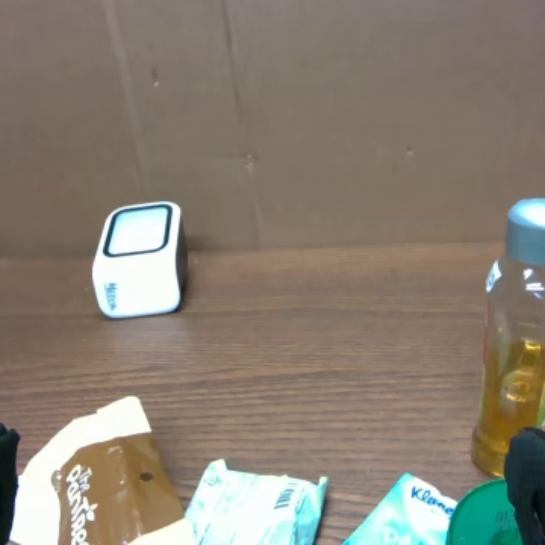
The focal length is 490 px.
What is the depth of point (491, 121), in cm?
53.2
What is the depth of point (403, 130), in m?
0.555
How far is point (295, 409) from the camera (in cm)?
36.9
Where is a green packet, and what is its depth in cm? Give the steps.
Location: (252, 509)
Opposite edges: (192, 498), (317, 520)
Span in the image = sqrt((317 - 192)**2 + (520 - 498)**2) = 127 px
Actual span ~ 7.2 cm
Distance from the camera = focal length * actual span / span in the image = 490 * 7.2 / 127 = 27.8 cm
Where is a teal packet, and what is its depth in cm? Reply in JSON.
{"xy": [406, 521], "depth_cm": 24.6}
